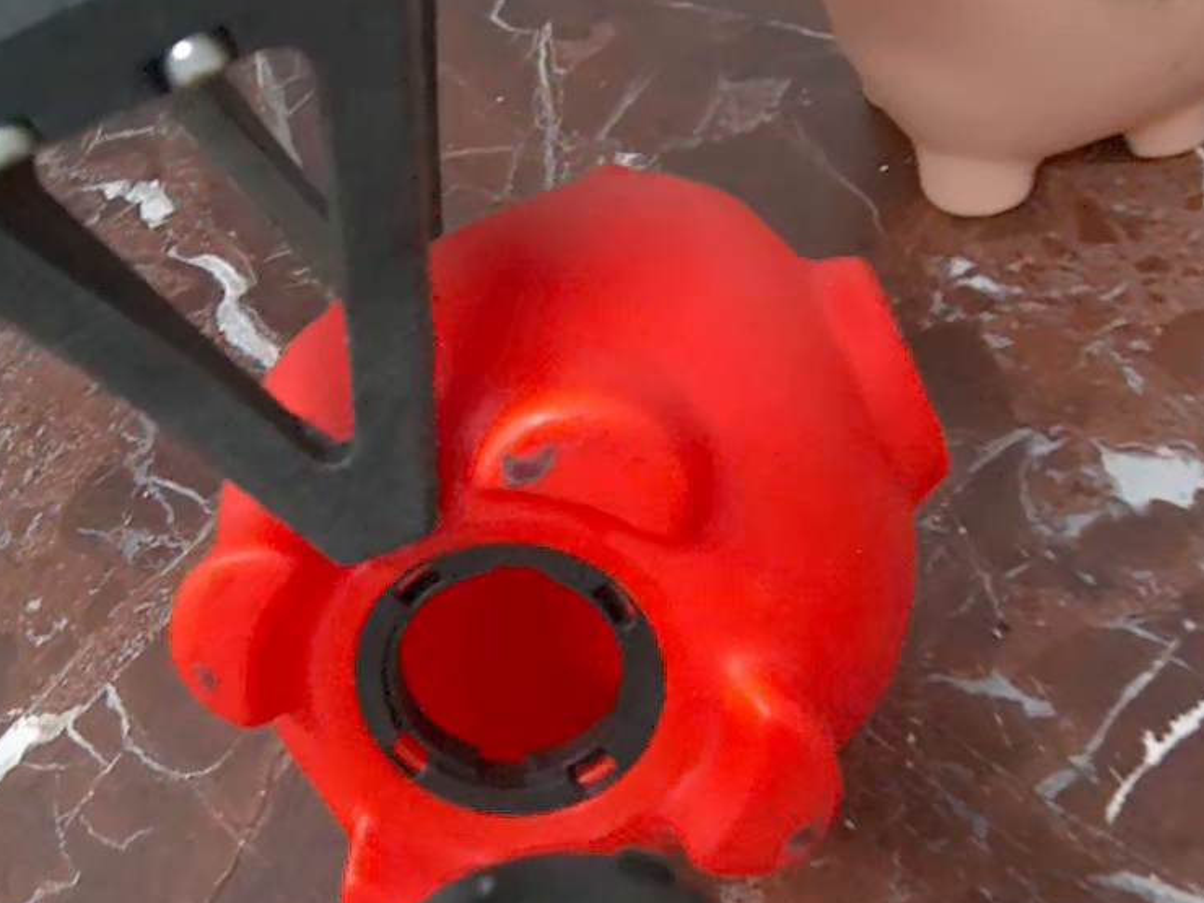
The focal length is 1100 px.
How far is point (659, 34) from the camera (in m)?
0.377
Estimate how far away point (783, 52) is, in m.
0.351
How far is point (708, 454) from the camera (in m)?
0.144
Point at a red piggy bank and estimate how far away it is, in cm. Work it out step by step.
Position in the image: (606, 667)
Edges: (299, 764), (907, 353)
Span in the image = sqrt((907 - 299)^2 + (764 - 353)^2) = 734 px
True span ≈ 10.7 cm
Depth = focal length * true span / span in the image = 1100 * 10.7 / 734 = 16.0 cm
